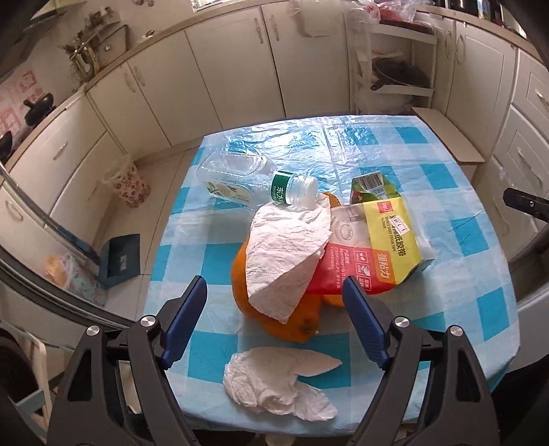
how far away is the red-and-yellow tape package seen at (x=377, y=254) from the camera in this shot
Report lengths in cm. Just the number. 16.2
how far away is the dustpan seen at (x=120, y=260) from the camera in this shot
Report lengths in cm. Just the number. 82.0
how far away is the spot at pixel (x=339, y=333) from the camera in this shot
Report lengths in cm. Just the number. 17.5
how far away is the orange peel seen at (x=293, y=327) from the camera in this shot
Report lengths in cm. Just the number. 15.8
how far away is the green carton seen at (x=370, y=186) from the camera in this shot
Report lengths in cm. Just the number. 22.2
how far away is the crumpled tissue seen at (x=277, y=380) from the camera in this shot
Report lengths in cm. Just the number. 14.8
